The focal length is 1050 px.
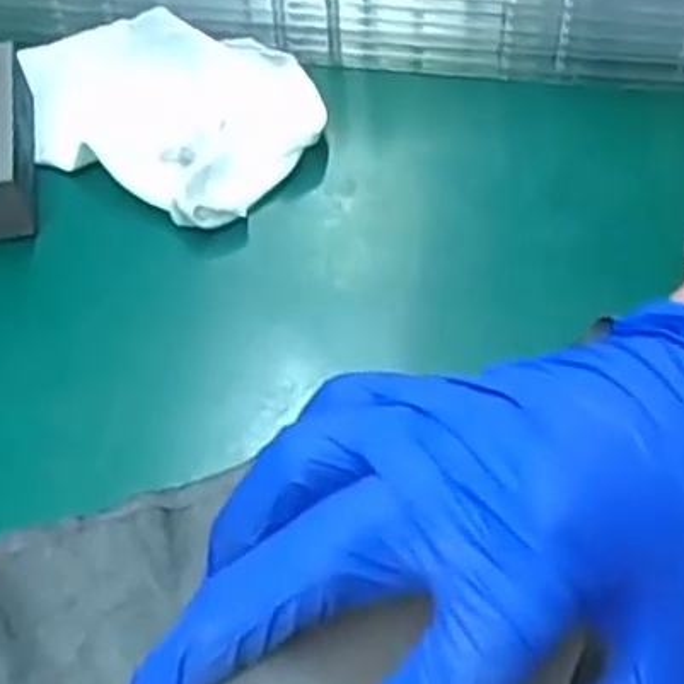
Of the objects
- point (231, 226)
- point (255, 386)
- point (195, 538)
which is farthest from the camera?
point (231, 226)

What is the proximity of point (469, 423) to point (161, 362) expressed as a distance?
0.128 metres

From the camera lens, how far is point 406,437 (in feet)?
0.715

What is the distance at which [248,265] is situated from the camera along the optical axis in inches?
13.43

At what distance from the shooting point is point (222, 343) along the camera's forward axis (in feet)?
1.053

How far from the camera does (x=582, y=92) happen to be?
38.6 centimetres

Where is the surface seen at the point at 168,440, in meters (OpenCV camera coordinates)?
(-0.048, 0.028, 0.300)

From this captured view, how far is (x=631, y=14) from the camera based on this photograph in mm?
360

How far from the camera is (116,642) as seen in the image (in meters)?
0.260

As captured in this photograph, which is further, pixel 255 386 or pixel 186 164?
pixel 186 164

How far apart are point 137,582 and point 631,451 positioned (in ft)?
0.426

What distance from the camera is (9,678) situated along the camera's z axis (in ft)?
0.822

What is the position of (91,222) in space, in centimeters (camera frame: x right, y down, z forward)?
(-8.1, -3.9, 34.7)

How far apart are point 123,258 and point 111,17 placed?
4.53 inches

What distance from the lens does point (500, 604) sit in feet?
0.644

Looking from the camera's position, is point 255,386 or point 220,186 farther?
point 220,186

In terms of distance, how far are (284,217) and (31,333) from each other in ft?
0.288

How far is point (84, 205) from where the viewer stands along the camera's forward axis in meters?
0.352

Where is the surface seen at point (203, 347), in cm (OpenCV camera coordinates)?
(-4.1, 0.1, 32.0)

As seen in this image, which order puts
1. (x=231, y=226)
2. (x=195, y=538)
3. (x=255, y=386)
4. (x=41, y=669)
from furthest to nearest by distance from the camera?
(x=231, y=226), (x=255, y=386), (x=195, y=538), (x=41, y=669)

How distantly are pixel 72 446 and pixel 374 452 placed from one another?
11.6 cm

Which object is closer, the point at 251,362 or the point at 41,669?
the point at 41,669

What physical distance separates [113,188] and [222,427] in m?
0.098
